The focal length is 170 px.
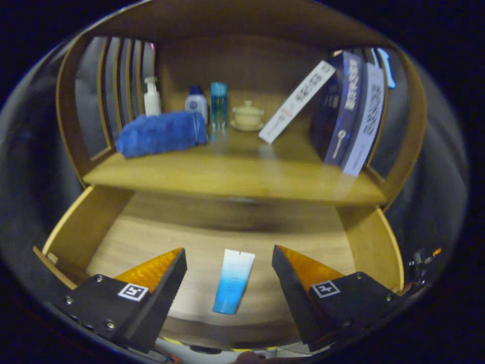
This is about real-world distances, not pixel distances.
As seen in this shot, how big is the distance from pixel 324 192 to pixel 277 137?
8.91 inches

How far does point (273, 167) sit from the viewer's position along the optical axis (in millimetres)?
263

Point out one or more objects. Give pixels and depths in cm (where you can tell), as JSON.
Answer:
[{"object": "small white bottle", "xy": [197, 102], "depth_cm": 37.5}, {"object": "saucer", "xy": [250, 129], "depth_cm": 38.8}, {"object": "white pump bottle", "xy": [152, 97], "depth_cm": 32.8}, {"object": "pulled-out drawer", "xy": [80, 227]}, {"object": "rolled blue towel", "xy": [161, 134], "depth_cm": 25.1}, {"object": "blue-and-white tube", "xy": [233, 281], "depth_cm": 18.1}]

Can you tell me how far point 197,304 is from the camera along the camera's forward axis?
0.508ft

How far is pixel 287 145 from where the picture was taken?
0.353 metres

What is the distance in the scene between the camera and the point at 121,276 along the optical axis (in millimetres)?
68

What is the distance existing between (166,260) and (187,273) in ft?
0.391

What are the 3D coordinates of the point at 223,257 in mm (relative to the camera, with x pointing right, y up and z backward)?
(-27, -129, -222)

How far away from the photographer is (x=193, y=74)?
1.183 ft

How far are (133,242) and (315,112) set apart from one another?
561 mm

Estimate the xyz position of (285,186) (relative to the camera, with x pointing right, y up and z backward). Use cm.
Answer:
(6.0, -0.6, -22.5)

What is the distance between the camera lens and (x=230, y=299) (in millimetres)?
158

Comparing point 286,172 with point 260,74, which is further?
point 260,74

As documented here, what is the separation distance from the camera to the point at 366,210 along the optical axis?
23.1 cm

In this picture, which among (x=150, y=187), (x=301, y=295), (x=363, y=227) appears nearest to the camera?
(x=301, y=295)

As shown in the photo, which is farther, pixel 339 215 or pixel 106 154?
pixel 339 215

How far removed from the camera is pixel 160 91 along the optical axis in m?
0.387

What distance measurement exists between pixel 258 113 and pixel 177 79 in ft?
0.893
